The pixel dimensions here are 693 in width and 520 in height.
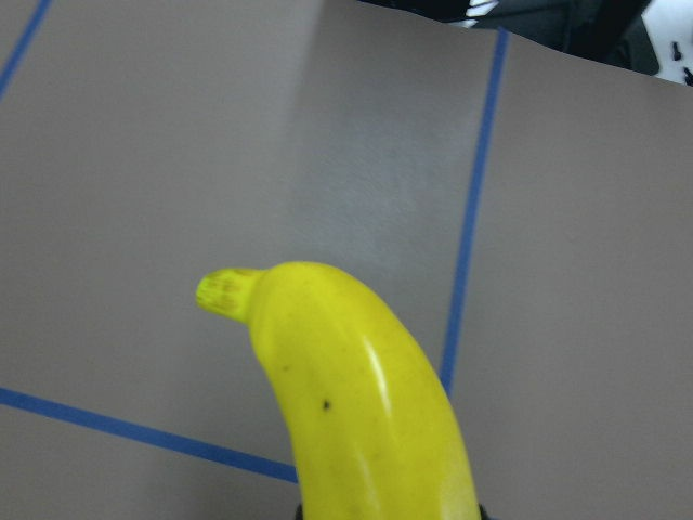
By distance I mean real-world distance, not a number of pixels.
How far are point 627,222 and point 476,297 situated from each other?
149 millimetres

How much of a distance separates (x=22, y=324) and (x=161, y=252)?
107 mm

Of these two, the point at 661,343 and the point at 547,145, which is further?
the point at 547,145

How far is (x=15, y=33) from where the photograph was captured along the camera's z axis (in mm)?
425

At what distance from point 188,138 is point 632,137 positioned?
385 millimetres

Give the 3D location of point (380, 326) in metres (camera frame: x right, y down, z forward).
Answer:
(0.009, 0.018, 0.130)

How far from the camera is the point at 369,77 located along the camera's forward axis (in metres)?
0.440

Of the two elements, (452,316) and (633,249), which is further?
(633,249)

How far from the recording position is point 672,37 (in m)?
0.563

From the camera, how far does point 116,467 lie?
0.331 meters

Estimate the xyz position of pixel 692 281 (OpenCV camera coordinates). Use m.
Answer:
(0.281, 0.019, 0.405)

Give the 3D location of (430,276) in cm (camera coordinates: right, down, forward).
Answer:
(6.5, 1.4, 38.8)

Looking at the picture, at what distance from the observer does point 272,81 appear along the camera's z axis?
43.1cm

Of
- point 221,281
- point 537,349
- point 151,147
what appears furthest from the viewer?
point 151,147

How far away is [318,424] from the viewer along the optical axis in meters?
0.118

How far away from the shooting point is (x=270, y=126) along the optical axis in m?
0.418

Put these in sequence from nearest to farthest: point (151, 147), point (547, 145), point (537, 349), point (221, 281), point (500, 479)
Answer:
point (221, 281)
point (500, 479)
point (537, 349)
point (151, 147)
point (547, 145)

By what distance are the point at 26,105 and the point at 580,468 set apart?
0.510 m

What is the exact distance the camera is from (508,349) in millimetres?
376

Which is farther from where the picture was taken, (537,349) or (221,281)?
(537,349)

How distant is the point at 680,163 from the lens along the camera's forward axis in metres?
0.438

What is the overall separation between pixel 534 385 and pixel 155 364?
0.902 feet

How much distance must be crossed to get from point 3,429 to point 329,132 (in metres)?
0.321
